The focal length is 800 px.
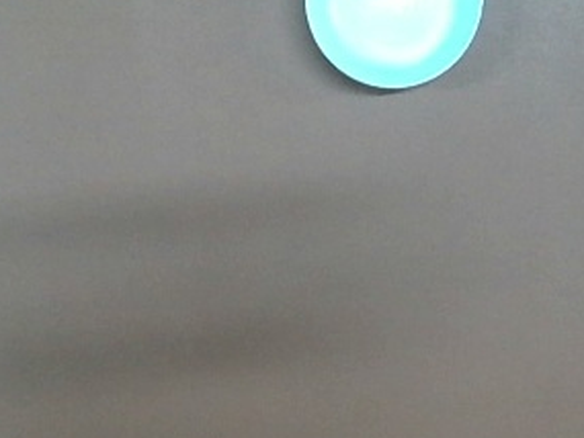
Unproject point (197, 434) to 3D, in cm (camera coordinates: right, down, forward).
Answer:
(-7.6, 17.6, 64.0)

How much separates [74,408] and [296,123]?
29.1 centimetres

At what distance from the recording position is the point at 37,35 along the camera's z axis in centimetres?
60.0

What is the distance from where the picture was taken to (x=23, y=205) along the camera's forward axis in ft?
2.038

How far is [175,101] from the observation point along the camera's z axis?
60.0 cm

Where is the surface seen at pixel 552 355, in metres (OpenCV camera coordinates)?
(0.205, 0.108, 0.608)

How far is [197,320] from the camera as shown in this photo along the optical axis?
62.5 cm

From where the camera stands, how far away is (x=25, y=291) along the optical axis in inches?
24.87

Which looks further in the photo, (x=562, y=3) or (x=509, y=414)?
(x=509, y=414)

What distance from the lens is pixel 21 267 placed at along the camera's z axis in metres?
0.629

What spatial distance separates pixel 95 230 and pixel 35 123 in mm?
90

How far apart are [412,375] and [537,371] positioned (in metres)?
0.099

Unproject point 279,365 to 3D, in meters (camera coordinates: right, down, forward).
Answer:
(-0.009, 0.117, 0.626)

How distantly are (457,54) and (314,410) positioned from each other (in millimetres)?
296

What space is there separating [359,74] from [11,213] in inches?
11.25

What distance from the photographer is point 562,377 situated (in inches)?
24.02

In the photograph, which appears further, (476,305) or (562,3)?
(476,305)

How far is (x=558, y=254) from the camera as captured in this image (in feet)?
1.955

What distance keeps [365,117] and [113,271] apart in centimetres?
22.7

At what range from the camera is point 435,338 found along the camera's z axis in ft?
2.012
